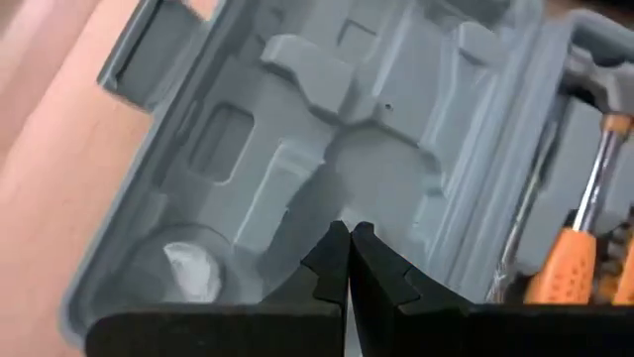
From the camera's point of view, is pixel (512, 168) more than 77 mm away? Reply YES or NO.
YES

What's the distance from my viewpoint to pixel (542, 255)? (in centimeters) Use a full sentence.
Pixel (542, 255) appears at a camera distance of 13.3 cm.

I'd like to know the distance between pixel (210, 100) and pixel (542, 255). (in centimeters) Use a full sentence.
Measured in 3D, the distance from pixel (210, 100) to pixel (542, 255) is 15.2 cm.

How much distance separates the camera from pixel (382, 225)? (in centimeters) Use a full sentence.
Pixel (382, 225) appears at a camera distance of 14.1 cm.

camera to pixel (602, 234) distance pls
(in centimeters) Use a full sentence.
Pixel (602, 234) appears at a camera distance of 14.0 cm.

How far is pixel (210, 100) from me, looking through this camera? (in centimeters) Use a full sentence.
Seen from the camera, pixel (210, 100) lies at a depth of 13.1 cm.

